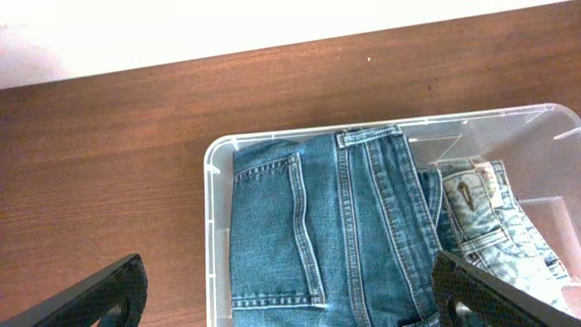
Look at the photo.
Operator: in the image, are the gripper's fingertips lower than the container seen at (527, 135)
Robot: Yes.
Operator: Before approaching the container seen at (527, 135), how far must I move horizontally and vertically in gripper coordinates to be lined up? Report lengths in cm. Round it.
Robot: The alignment correction needed for the container seen at (527, 135) in gripper coordinates is 28 cm to the right and 5 cm down.
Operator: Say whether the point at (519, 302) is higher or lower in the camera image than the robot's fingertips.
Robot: The point at (519, 302) is lower in the camera image.
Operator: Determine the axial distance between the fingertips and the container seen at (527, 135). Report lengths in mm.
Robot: Still 254 mm.
